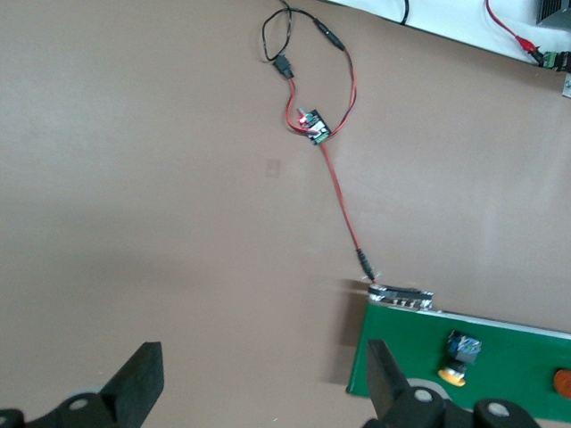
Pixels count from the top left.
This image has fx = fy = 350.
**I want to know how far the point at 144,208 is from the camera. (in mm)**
approx. 552 millimeters

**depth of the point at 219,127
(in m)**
approx. 0.556 meters

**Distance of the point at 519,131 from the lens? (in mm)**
approx. 616 millimeters

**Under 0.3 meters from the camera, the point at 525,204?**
no

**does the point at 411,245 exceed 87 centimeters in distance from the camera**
no

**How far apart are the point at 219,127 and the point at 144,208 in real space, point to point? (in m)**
approx. 0.176 meters

